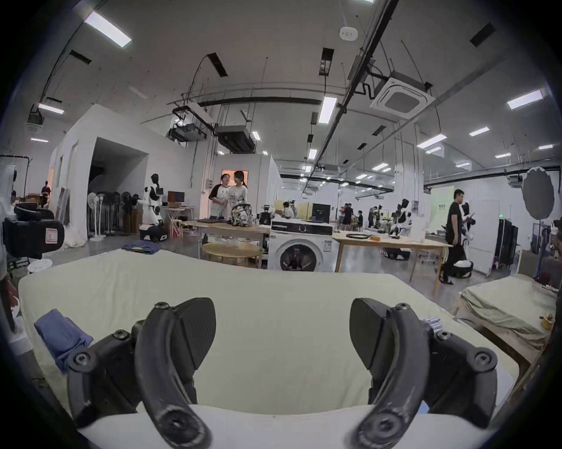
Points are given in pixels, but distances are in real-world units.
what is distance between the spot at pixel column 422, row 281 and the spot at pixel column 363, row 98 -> 5.98 meters.
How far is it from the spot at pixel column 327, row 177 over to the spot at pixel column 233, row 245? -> 7.34 meters.
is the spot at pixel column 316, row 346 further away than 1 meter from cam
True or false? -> False.
